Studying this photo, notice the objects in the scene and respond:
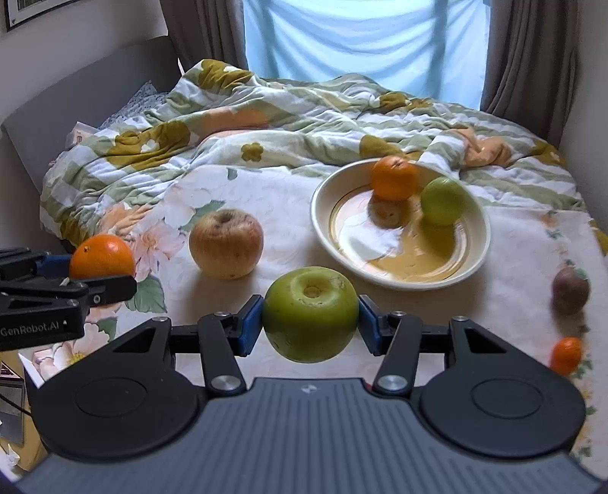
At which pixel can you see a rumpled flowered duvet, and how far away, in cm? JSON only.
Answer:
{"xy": [266, 122], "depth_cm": 88.4}

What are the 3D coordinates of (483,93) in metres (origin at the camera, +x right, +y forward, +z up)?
(0.873, 1.076, 0.691)

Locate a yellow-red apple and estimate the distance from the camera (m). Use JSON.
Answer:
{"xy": [226, 243], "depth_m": 0.237}

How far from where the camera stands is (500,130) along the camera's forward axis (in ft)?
2.869

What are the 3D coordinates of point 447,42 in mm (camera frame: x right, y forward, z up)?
(695, 1044, 951)

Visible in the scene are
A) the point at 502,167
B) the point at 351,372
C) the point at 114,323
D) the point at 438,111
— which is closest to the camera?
the point at 351,372

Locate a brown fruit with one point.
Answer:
(570, 290)

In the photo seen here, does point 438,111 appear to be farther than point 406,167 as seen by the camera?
Yes

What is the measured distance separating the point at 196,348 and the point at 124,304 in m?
0.239

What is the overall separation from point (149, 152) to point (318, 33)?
1055mm

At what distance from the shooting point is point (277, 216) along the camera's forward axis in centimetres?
33.7

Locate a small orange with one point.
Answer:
(566, 355)

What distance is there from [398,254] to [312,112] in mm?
754

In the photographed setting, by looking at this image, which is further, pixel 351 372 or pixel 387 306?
pixel 387 306

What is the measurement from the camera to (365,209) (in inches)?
12.91

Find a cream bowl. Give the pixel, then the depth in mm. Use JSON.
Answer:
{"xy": [323, 224], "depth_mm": 294}

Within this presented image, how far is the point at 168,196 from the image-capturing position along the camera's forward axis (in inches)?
14.94

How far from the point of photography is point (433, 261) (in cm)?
26.8

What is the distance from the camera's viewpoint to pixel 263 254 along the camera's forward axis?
0.297 meters

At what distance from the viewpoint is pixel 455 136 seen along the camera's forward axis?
729mm

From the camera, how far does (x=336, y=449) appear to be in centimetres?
3.8

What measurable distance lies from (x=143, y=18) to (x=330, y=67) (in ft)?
3.719

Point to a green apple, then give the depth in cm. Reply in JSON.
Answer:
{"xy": [443, 201], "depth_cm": 27.7}
